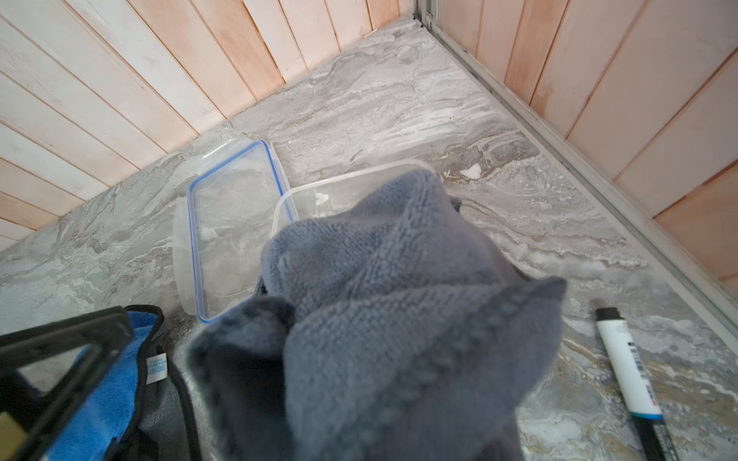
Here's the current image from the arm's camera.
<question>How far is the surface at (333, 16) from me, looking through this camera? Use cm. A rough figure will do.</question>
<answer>Around 45 centimetres.</answer>
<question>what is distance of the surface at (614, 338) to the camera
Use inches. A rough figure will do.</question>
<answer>Around 8 inches.</answer>
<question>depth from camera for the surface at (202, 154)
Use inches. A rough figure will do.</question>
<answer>Around 19 inches.</answer>
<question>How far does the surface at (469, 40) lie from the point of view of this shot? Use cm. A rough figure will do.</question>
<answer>Around 41 centimetres.</answer>
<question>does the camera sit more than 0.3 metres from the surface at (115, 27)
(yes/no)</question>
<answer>Yes.</answer>
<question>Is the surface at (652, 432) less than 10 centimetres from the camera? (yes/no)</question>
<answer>No.</answer>
